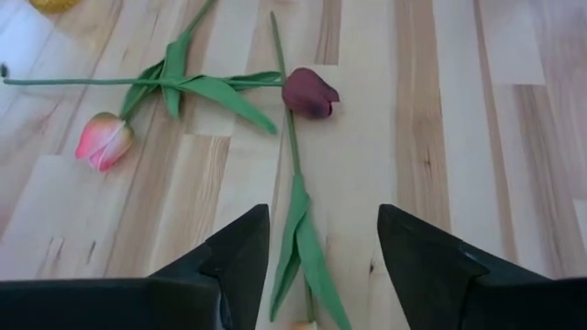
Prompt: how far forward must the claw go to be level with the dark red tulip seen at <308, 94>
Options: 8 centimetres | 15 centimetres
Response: 15 centimetres

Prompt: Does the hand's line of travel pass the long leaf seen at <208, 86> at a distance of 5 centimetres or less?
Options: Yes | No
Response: No

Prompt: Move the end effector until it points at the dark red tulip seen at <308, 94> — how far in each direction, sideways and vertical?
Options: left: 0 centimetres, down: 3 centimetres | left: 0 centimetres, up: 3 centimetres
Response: left: 0 centimetres, up: 3 centimetres

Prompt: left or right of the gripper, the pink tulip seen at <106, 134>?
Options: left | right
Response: left

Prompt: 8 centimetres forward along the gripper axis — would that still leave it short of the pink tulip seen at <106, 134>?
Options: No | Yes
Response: Yes

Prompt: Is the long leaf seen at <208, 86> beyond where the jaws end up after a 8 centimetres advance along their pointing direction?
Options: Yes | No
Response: Yes

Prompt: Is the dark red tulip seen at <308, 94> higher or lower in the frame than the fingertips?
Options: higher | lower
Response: higher

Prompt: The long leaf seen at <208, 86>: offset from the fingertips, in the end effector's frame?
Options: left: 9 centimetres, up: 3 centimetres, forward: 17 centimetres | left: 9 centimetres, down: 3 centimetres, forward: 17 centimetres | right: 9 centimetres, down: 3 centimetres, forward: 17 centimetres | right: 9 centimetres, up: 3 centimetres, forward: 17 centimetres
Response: left: 9 centimetres, up: 3 centimetres, forward: 17 centimetres

